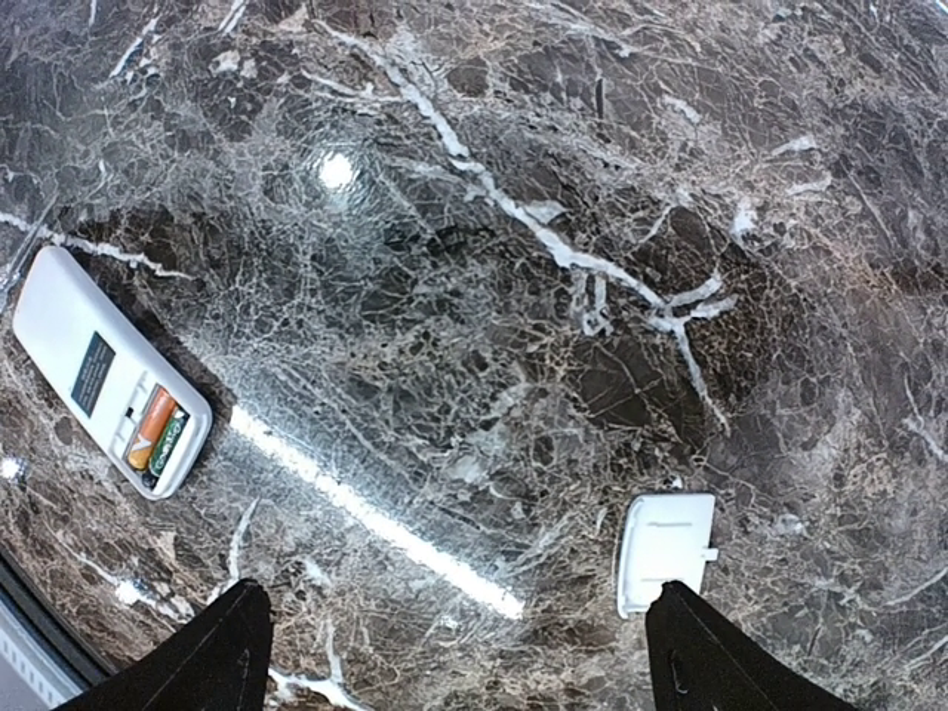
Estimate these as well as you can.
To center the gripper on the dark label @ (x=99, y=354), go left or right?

left

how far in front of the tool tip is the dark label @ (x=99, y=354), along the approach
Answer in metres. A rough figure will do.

about 0.10 meters

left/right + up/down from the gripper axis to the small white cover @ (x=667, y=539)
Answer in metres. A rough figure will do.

0.08 meters right, 0.05 meters down

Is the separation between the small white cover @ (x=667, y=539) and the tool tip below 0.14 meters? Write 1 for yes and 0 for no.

1

